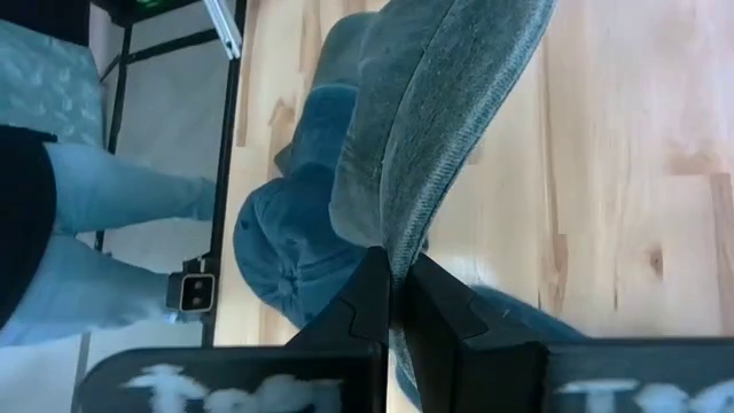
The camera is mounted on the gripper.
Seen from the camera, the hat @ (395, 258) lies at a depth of 95 millimeters.
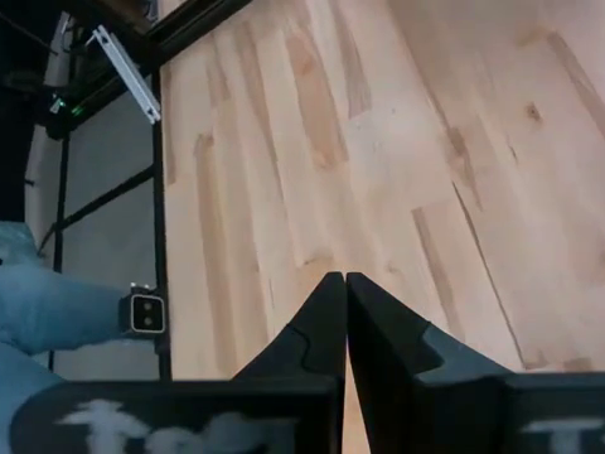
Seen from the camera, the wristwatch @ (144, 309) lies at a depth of 481 millimeters.
